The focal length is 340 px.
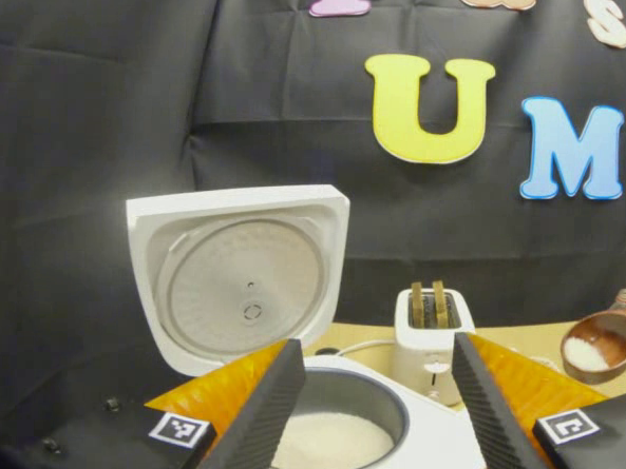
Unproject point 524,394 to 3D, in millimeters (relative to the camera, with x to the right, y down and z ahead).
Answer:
(64, 63, 82)

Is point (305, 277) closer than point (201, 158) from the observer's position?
Yes

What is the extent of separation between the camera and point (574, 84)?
65.5cm

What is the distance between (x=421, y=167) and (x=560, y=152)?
0.410m

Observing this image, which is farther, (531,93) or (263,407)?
(531,93)

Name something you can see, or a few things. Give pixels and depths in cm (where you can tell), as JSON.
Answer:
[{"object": "wooden spoon", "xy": [606, 340]}, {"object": "toaster", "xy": [433, 340], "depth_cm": 49.6}, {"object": "rice cooker", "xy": [349, 456]}]

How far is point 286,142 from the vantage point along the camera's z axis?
2.946 feet

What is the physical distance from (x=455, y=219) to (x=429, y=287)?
0.234 m

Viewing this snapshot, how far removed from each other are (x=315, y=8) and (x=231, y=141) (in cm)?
53.4

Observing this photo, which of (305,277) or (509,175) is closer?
(305,277)

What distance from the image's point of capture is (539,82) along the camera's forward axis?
27.15 inches

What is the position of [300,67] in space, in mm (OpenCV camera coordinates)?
(-54, -532, 851)

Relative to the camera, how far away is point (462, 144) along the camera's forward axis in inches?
31.30

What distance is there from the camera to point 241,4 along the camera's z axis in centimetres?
84.1

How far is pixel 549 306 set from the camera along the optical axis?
826 millimetres

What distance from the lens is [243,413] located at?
0.305 ft

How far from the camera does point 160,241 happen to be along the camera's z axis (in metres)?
0.293

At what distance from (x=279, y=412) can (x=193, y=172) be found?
3.175ft
